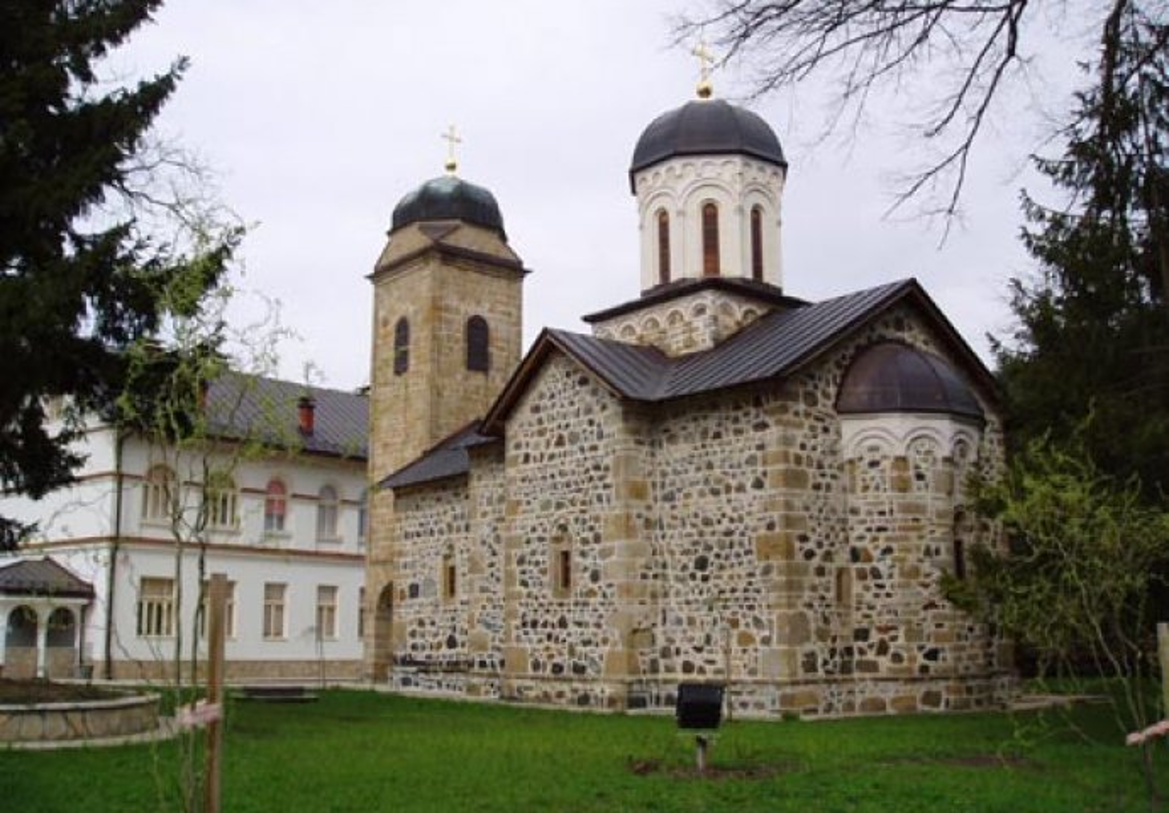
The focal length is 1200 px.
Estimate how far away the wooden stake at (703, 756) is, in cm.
1118.8
